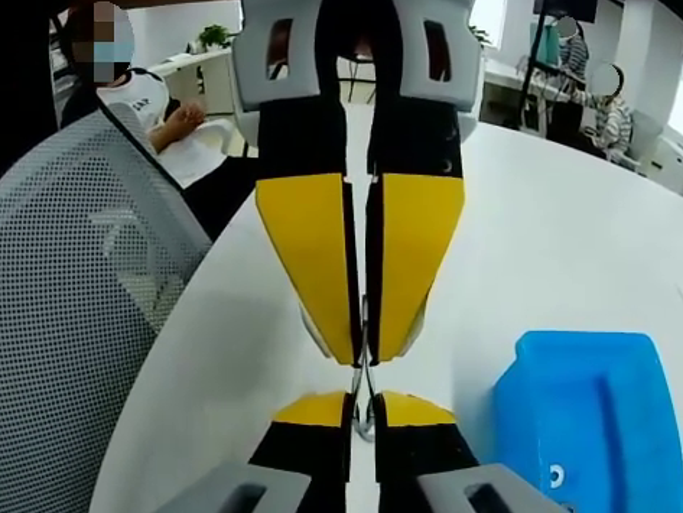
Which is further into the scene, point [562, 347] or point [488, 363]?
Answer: point [488, 363]
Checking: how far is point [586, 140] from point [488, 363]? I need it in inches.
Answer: 85.7
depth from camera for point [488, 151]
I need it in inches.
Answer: 17.6
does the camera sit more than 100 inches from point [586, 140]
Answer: No.
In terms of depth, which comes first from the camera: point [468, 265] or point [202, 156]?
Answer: point [468, 265]
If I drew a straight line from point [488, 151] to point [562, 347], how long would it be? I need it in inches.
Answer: 15.9
